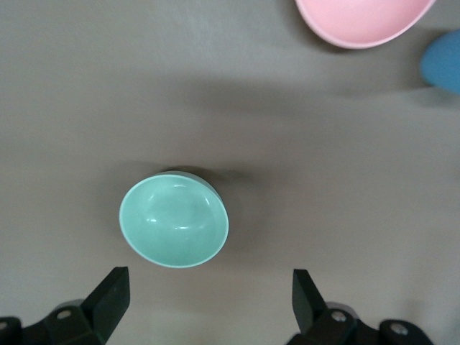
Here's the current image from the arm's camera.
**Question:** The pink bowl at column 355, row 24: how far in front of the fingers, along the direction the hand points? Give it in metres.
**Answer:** 0.144 metres

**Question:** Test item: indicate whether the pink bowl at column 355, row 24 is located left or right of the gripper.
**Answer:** right

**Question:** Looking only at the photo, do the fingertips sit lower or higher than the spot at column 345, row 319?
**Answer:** higher

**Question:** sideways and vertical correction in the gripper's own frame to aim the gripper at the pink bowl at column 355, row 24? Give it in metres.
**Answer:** right by 0.140 metres / up by 0.198 metres

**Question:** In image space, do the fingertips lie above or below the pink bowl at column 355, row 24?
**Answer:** below

